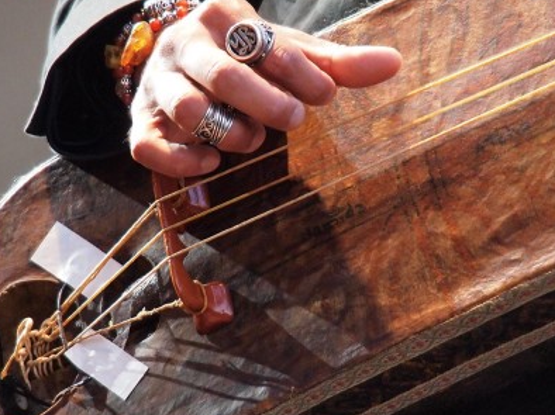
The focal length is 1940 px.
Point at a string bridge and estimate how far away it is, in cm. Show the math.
Position in the image: (183, 284)
Edge pixels: (164, 175), (211, 331)
Apparent span = √((211 − 164)² + (331 − 175)²) = 163 px
True span ≈ 7.8 cm
Depth = focal length × true span ÷ apparent span = 1940 × 7.8 ÷ 163 = 92.8 cm
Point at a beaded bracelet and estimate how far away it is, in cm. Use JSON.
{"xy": [142, 40], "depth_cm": 101.4}
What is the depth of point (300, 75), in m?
0.889
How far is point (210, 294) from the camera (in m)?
0.922
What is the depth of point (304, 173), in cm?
93.7
